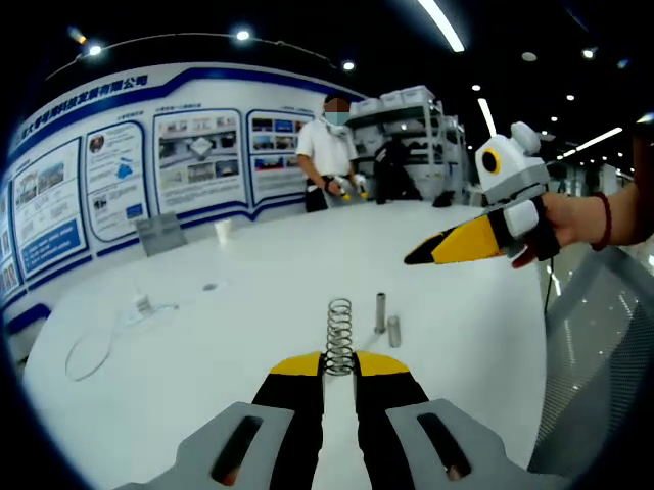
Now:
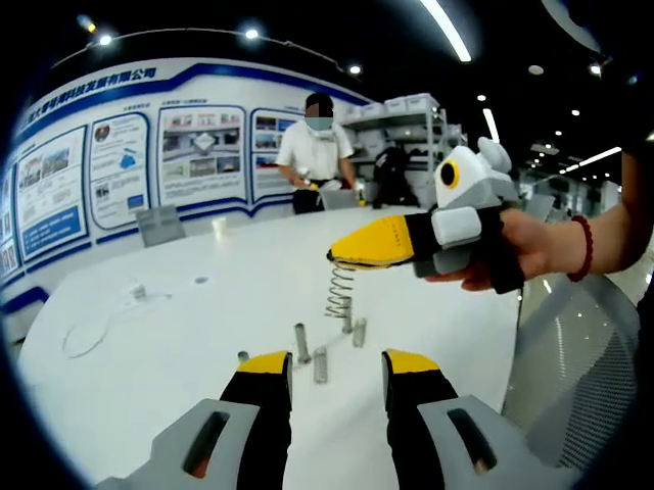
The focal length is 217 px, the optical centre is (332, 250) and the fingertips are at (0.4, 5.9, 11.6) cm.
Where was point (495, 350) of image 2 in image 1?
[529, 336]
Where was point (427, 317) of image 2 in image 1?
[459, 309]
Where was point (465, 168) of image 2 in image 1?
[504, 155]
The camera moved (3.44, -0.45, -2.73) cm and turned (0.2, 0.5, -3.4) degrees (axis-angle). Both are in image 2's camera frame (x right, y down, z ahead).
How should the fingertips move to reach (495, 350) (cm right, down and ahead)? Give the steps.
In image 1: (529, 336)
Lens distortion: too large to triangulate
Depth by eye ~ 22.0 cm
Right of the camera ~ 23.3 cm
Down from the camera ~ 14.4 cm
Offset = (right, down, depth) - fingertips = (23.3, 14.4, 22.0) - (0.4, 5.9, 11.6) = (22.9, 8.5, 10.4) cm
Would closing now pinch that exact spot? no
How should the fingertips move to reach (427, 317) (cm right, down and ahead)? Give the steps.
In image 1: (459, 309)
Lens distortion: too large to triangulate
Depth by eye ~ 32.2 cm
Right of the camera ~ 15.7 cm
Down from the camera ~ 11.3 cm
Offset = (right, down, depth) - fingertips = (15.7, 11.3, 32.2) - (0.4, 5.9, 11.6) = (15.3, 5.4, 20.6) cm
Would closing now pinch that exact spot? no
